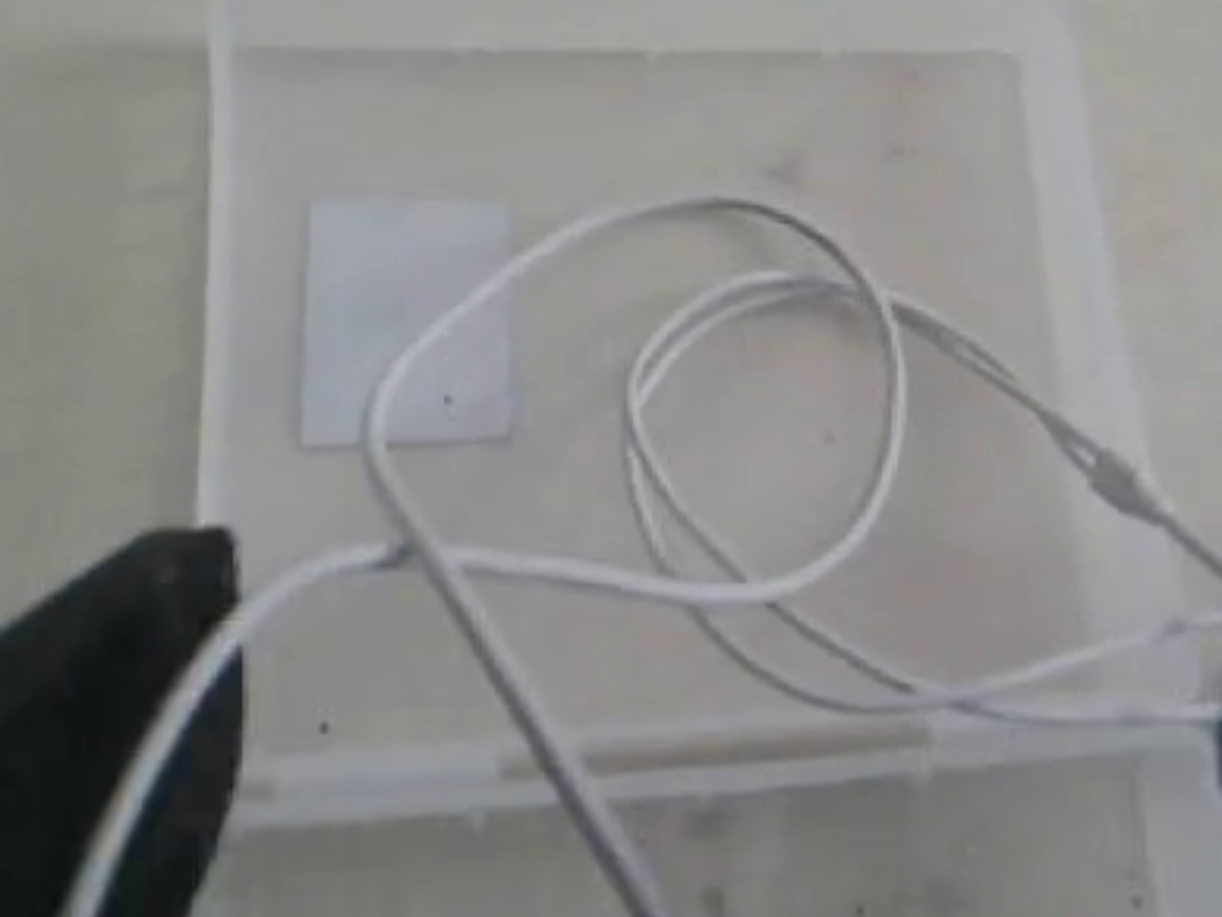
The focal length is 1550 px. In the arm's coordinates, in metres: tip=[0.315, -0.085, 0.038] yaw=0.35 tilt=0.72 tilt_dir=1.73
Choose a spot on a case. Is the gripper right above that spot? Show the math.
Case: at (688, 86)
Going straight down, the gripper lands at: (659, 696)
Gap right in the image ≈ 0.003 m
Gap up in the image ≈ 0.081 m
Image right, in the arm's axes = (cos(yaw), sin(yaw)) = (cos(0.35), sin(0.35)) = (0.939, 0.343)
Image up, in the arm's axes = (-sin(yaw), cos(yaw)) = (-0.343, 0.939)
Move = gap right × image right + gap up × image up = 0.003 × (0.939, 0.343) + 0.081 × (-0.343, 0.939) = (-0.025, 0.077) m
Goal = tip + move = (0.315, -0.085) + (-0.025, 0.077) = (0.290, -0.008) m
Distance to move = √((-0.025)² + 0.077²) = 0.081 m
Lined up (within 0.02 m)? 0.081 ≥ 0.02, so no
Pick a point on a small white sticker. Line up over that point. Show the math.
Small white sticker: at (404, 322)
Going straight down, the gripper lands at: (659, 696)
Gap right in the image ≈ -0.033 m
Gap up in the image ≈ 0.045 m
Image right, in the arm's axes = (cos(yaw), sin(yaw)) = (cos(0.35), sin(0.35)) = (0.939, 0.343)
Image up, in the arm's axes = (-sin(yaw), cos(yaw)) = (-0.343, 0.939)
Move = gap right × image right + gap up × image up = -0.033 × (0.939, 0.343) + 0.045 × (-0.343, 0.939) = (-0.046, 0.031) m
Goal = tip + move = (0.315, -0.085) + (-0.046, 0.031) = (0.269, -0.054) m
Distance to move = √((-0.046)² + 0.031²) = 0.055 m
Lined up before the move (within 0.02 m)? 0.055 ≥ 0.02, so no
